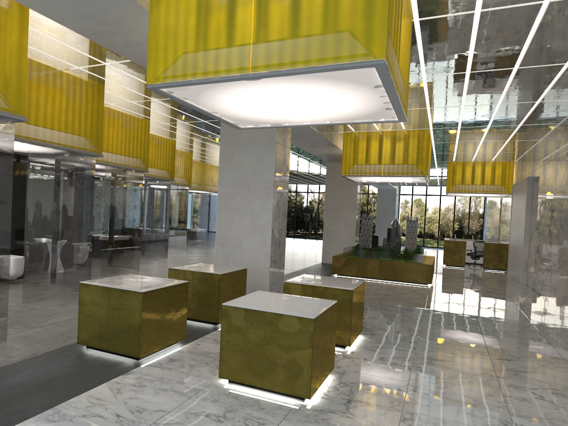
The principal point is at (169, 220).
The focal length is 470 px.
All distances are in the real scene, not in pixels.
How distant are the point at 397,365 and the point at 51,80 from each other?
970 cm

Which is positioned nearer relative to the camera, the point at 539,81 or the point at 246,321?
the point at 246,321

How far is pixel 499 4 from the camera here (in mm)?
7418

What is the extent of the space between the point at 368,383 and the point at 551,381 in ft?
10.4

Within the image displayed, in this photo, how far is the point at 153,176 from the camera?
21.8 m

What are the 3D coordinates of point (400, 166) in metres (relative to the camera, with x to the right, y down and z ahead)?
(8.87, -2.05, 18.11)

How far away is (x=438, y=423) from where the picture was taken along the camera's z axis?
227 inches

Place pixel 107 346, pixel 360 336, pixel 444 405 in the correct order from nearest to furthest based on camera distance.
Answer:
pixel 444 405 → pixel 107 346 → pixel 360 336

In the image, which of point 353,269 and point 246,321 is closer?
point 246,321

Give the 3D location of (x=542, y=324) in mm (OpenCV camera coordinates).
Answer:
(9450, 2632, 11980)

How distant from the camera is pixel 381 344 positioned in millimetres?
9264

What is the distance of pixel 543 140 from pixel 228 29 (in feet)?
59.8

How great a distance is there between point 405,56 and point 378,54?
2.60m

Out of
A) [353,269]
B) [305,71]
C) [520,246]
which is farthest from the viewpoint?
[520,246]

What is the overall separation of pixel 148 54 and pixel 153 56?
93mm

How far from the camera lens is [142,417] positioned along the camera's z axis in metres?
5.53

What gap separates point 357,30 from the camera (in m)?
5.23

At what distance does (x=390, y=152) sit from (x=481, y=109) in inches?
166

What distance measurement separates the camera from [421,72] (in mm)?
11133

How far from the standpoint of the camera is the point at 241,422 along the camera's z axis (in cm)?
553

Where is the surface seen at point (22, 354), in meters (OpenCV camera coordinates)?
(-2.36, 2.16, 7.60)

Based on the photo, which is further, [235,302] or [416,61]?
[416,61]

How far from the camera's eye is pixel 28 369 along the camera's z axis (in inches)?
274
